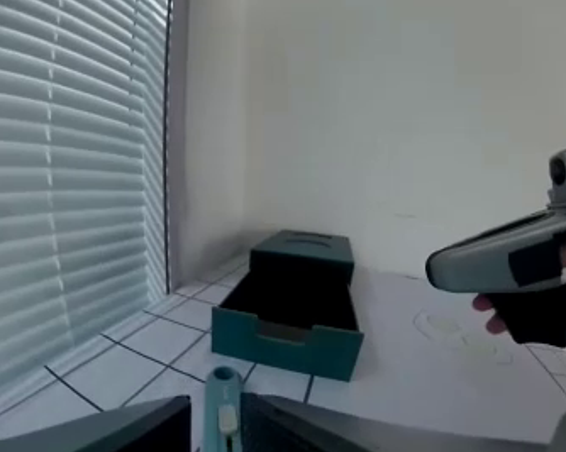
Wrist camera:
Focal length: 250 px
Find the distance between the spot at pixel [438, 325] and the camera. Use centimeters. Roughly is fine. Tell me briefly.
Roughly 33cm.

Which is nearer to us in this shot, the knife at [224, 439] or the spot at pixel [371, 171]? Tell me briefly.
That's the knife at [224, 439].

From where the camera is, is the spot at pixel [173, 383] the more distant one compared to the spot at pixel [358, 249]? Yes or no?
No

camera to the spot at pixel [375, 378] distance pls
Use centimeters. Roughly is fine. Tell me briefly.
I'd say 21cm.

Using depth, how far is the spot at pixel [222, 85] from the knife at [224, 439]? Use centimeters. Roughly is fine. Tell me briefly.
Somewhere around 56cm.

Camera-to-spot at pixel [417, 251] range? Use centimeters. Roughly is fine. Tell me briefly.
About 55cm.

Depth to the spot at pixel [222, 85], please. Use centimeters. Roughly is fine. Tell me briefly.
48cm from the camera.

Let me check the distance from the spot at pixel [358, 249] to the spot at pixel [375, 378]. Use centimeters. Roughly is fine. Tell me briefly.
About 38cm.

